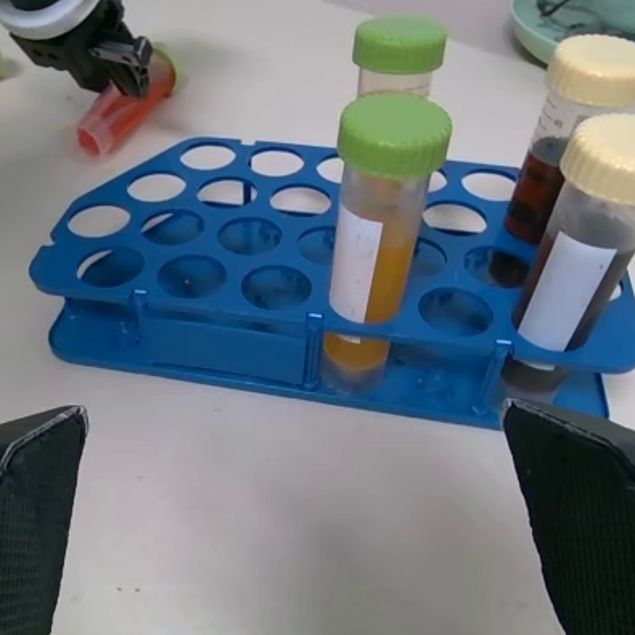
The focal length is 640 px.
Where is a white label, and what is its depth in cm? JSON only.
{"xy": [574, 269], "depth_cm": 20.0}
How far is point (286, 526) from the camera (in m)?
0.230
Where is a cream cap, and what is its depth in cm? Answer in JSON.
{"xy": [600, 71], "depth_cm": 21.7}
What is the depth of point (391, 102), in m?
0.196
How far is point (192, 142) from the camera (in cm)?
32.4
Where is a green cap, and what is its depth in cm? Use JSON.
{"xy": [396, 135], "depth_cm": 18.4}
